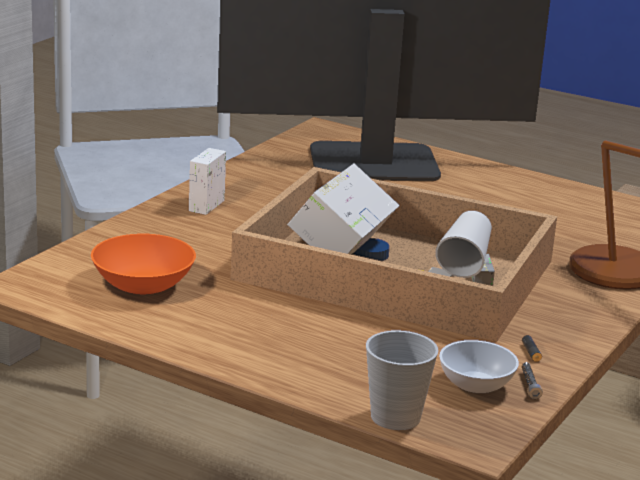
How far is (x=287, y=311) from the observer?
200.1cm

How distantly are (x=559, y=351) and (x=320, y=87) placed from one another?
2.482 feet

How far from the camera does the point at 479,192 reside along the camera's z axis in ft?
8.05

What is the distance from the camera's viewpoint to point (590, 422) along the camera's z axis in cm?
325.5

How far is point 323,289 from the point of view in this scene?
6.656 ft

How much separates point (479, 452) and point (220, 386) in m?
0.34

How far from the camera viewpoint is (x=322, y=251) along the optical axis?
79.16 inches

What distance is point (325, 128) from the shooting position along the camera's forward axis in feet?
8.89

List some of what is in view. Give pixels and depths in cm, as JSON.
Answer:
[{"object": "battery", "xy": [531, 348], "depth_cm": 191.4}, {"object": "bolt", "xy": [531, 382], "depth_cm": 182.7}]

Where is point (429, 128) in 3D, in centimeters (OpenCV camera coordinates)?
(38.3, -39.0, 503.9)

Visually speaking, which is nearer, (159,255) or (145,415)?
(159,255)

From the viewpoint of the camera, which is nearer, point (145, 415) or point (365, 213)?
point (365, 213)

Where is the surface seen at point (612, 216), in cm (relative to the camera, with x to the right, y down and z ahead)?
(44.0, -3.5, 216.9)

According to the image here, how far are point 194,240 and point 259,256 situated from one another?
0.19 meters

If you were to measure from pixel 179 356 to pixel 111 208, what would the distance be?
123.4 centimetres

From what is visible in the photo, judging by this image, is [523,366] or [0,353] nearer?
[523,366]

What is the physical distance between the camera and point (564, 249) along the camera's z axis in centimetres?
225.3

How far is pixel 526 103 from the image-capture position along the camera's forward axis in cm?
252.7
